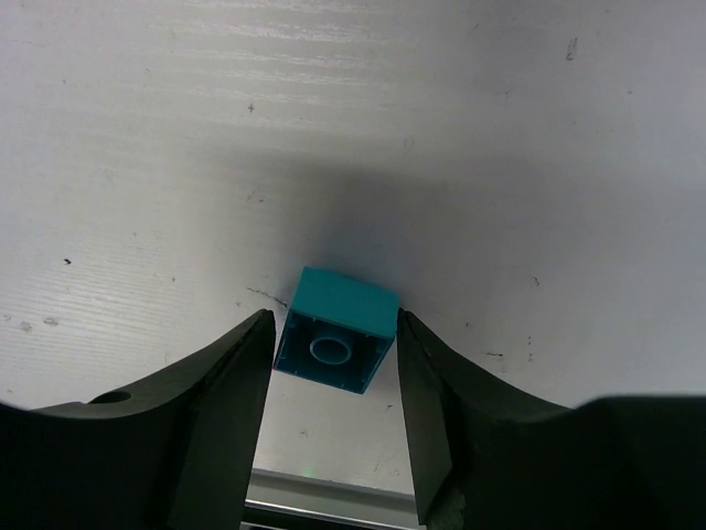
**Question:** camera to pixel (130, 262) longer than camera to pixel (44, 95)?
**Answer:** Yep.

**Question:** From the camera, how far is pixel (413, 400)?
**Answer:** 10.9 centimeters.

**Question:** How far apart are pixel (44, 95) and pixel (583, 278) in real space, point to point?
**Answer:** 16.0 centimeters.

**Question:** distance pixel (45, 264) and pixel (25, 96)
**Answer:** 6.6 centimeters.

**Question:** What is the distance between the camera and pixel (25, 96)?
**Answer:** 11.4 centimeters.

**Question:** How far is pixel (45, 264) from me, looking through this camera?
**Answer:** 15.7 centimeters.

